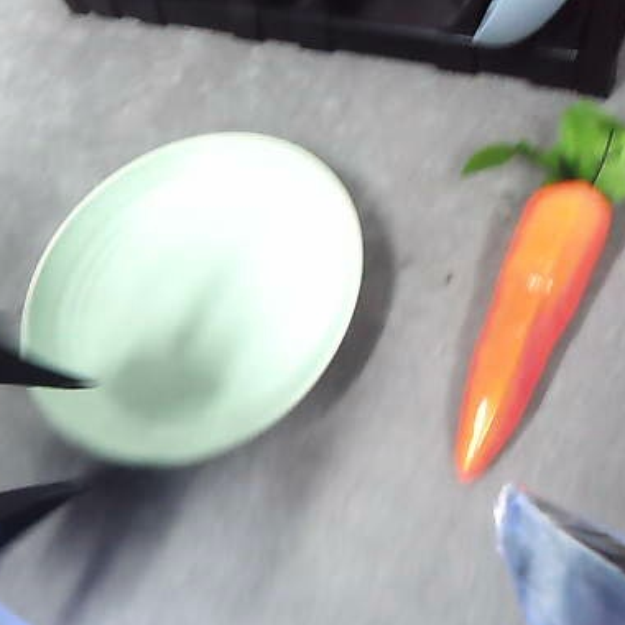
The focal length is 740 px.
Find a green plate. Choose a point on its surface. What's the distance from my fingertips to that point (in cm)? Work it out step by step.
Where the fingertips would meet: at (249, 505), depth: about 13.4 cm
Green plate: at (198, 283), depth: about 42.9 cm
Ahead = object depth - fingertip depth = 42.9 - 13.4 = 29.5 cm
Right of the fingertips: about -3.0 cm
Down from the fingertips: about -7.2 cm
Total distance = sqrt(ahead^2 + right^2 + down^2) = sqrt(29.5^2 + (-3.0)^2 + (-7.2)^2) = 30.5 cm
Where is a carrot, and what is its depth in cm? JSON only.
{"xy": [596, 160], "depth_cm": 34.9}
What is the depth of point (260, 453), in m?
0.373
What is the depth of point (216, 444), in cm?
37.7
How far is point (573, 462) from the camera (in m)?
0.324
